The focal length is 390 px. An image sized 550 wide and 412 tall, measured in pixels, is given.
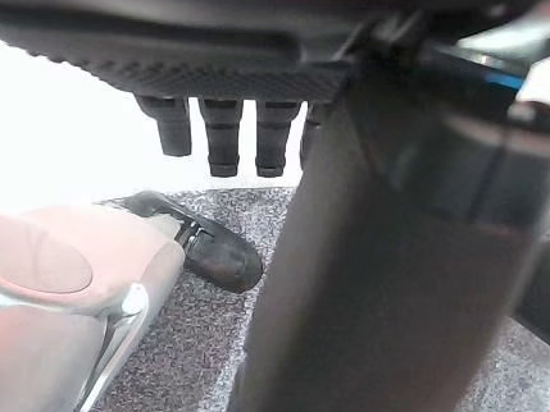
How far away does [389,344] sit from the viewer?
6.5 centimetres

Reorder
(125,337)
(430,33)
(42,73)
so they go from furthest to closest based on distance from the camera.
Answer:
(42,73) → (125,337) → (430,33)

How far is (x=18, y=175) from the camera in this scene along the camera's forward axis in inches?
17.89

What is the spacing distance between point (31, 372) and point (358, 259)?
5.16 inches

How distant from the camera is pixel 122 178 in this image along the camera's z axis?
0.481 metres

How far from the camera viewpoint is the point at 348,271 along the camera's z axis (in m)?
0.063

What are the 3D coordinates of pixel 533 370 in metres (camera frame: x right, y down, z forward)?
(0.379, 0.242, 0.613)

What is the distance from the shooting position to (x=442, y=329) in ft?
0.208

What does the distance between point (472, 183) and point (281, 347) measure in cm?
4.3

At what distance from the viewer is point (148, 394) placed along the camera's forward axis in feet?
1.560

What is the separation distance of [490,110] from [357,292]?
33 mm

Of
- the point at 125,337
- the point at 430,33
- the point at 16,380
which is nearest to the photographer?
the point at 430,33

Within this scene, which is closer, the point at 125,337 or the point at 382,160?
the point at 382,160

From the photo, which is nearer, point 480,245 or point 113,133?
point 480,245

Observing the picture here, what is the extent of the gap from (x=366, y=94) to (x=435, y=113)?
0.011 m

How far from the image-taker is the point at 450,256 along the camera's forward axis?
59 millimetres

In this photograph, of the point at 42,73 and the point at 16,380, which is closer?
the point at 16,380

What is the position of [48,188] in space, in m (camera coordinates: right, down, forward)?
(-0.281, -0.021, 0.461)

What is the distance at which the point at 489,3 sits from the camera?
52 mm

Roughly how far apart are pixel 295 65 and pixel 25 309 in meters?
0.145

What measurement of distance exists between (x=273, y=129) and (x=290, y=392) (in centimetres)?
12.1

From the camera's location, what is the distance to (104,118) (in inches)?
18.76

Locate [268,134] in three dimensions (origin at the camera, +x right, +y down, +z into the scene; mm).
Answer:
(-3, -32, 176)
